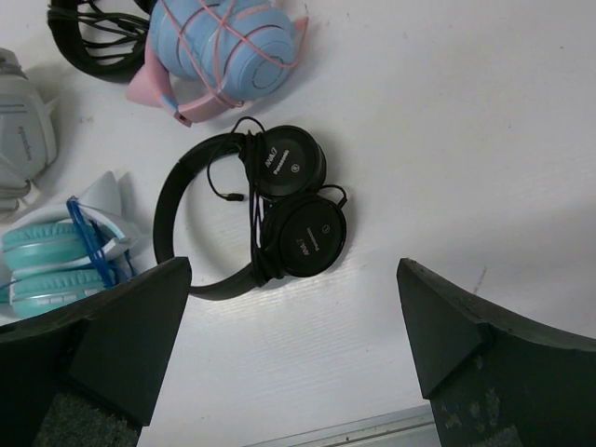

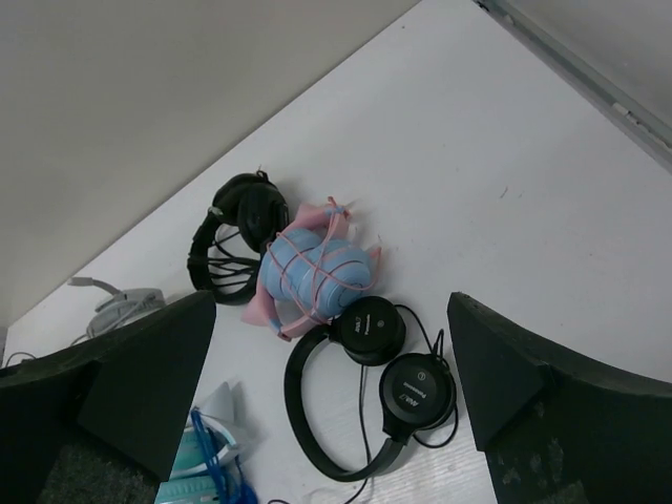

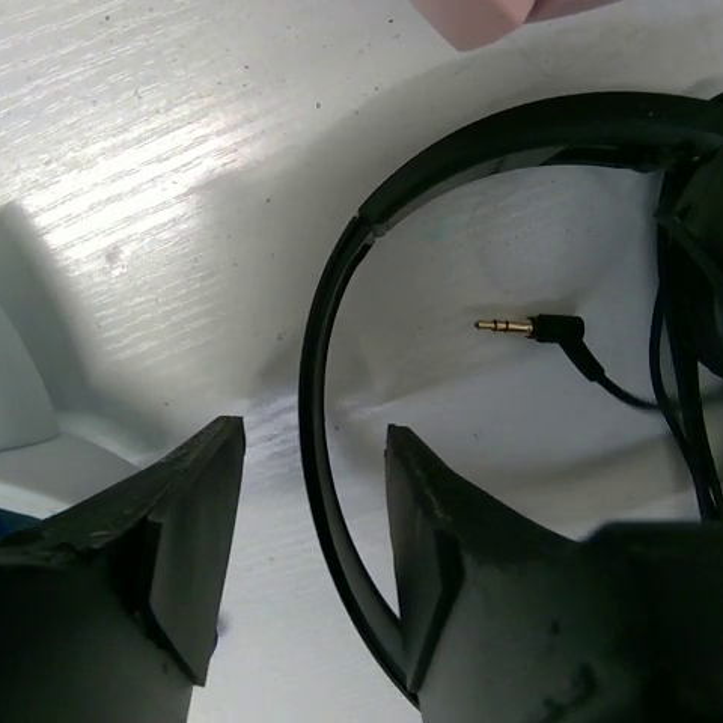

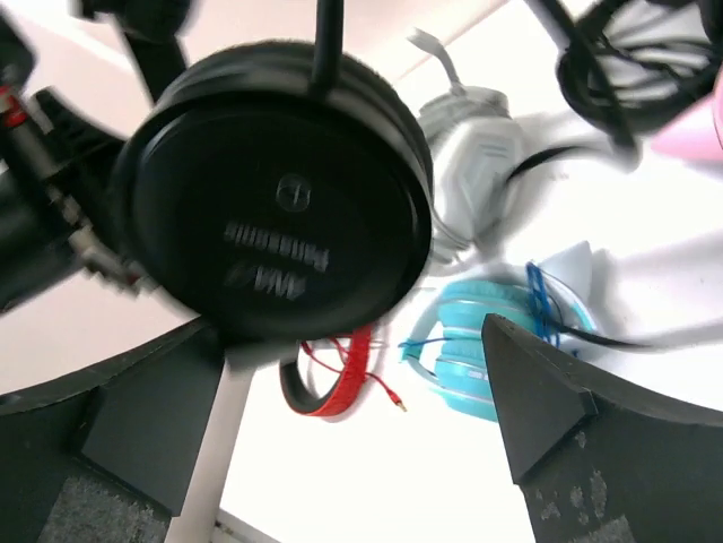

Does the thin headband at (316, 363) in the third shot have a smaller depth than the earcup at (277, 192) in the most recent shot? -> no
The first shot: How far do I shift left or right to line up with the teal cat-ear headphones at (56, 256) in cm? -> 23.0cm to the left
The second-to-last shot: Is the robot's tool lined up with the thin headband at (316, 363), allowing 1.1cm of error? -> no
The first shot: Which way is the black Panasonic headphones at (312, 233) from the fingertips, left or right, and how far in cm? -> 1.0cm to the right
